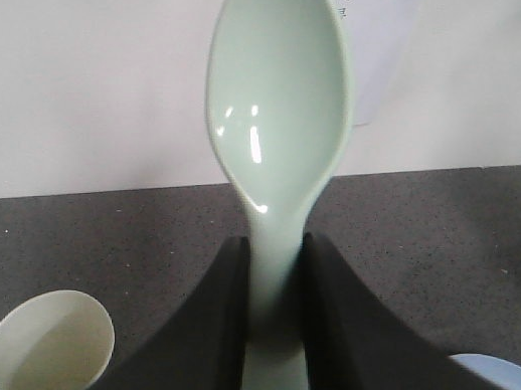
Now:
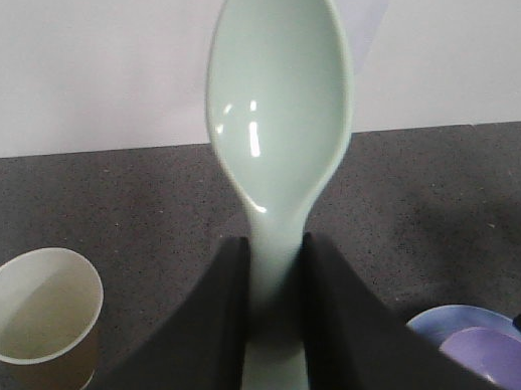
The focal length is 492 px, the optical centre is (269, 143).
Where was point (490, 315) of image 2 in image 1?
[505, 364]
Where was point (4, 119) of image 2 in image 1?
[22, 159]
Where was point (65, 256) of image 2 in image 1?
[77, 298]
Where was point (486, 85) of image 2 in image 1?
[495, 129]
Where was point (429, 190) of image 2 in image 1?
[441, 233]
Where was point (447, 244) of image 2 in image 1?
[459, 290]
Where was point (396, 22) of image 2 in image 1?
[405, 68]
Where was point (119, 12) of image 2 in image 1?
[137, 58]
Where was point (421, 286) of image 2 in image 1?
[434, 334]
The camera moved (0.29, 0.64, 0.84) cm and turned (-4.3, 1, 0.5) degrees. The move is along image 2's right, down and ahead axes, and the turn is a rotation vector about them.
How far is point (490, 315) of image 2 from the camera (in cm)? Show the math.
Match in image 1: (505, 364)
Lens distortion: small
Without the rotation = (505, 364) rotated by (4.3, -1, -0.5) degrees = (489, 318)
Disparity in y = 318 - 315 = 3 px, too small to triangulate
Depth by eye ≈ 53.0 cm
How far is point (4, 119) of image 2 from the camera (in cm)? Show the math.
Match in image 1: (22, 159)
Lens distortion: small
Without the rotation = (22, 159) rotated by (4.3, -1, -0.5) degrees = (11, 124)
Disparity in x = 11 - 4 = 7 px, too small to triangulate
Depth by eye ≈ 56.9 cm
